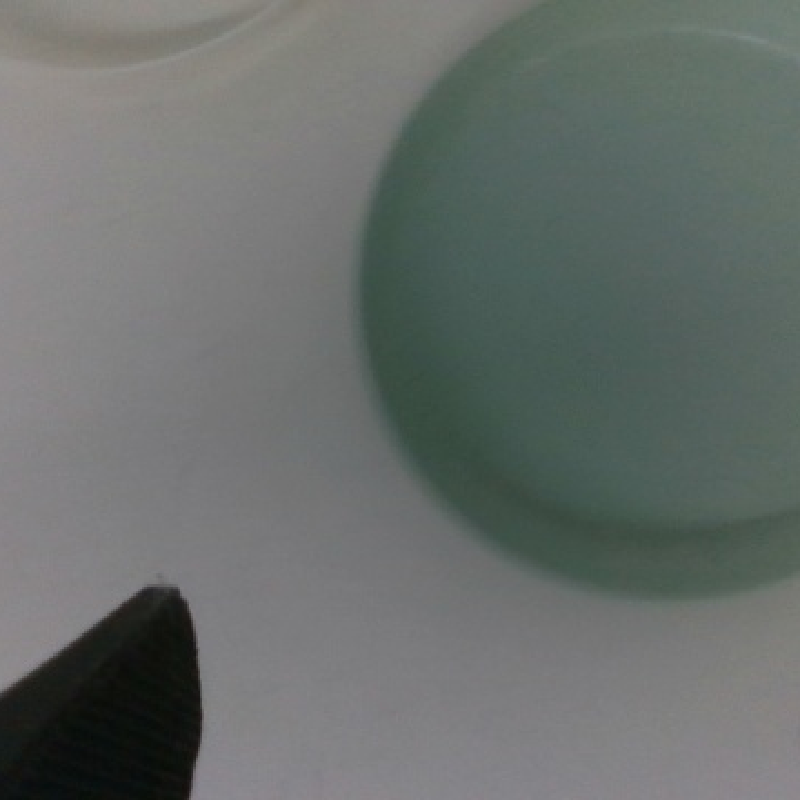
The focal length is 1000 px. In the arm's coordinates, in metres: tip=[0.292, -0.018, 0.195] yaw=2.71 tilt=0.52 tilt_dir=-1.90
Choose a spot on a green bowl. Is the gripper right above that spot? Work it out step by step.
Green bowl: at (678, 278)
Spot straight below the gripper: (508, 618)
Error right in the picture ≈ 0.053 m
Error up in the picture ≈ 0.100 m
Picture right, in the arm's axes = (cos(yaw), sin(yaw)) = (cos(2.71), sin(2.71)) = (-0.908, 0.418)
Picture up, in the arm's axes = (-sin(yaw), cos(yaw)) = (-0.418, -0.908)
Move = error right * picture right + error up * picture up = 0.053 * (-0.908, 0.418) + 0.100 * (-0.418, -0.908) = (-0.090, -0.069) m
Goal = tip + move = (0.292, -0.018) + (-0.090, -0.069) = (0.202, -0.087) m
Length of the move = sqrt((-0.090)^2 + (-0.069)^2) = 0.113 m
Lined up (within 0.02 m)? 0.113 >= 0.02, so no
